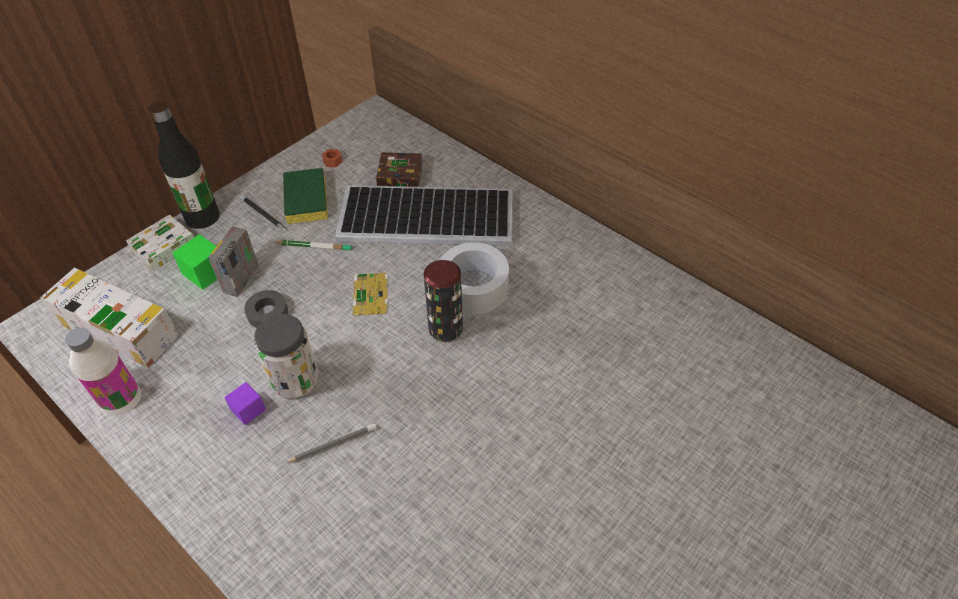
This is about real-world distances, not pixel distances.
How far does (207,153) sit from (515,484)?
3.496 feet

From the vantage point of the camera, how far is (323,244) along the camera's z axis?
4.124ft

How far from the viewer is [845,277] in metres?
1.036

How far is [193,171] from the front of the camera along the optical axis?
1.209 m

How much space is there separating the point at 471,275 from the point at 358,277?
18.5 centimetres

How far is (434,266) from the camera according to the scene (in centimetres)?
105.6

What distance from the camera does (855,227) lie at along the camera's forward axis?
224.3 cm

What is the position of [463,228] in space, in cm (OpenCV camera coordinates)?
(-2.6, -12.1, 127.2)

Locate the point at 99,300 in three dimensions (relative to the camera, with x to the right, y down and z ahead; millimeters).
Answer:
(-563, 2, 1104)

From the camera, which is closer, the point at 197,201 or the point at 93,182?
the point at 197,201

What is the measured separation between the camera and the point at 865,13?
3018mm

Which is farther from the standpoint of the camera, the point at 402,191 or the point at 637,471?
the point at 402,191

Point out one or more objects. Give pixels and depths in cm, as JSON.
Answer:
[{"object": "pencil", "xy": [314, 245], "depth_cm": 125.7}]

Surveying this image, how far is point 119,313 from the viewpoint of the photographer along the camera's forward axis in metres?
1.089

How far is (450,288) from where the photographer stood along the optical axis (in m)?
1.041

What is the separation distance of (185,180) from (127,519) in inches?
34.64

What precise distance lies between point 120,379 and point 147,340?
0.084 m

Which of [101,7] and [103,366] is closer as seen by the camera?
[103,366]
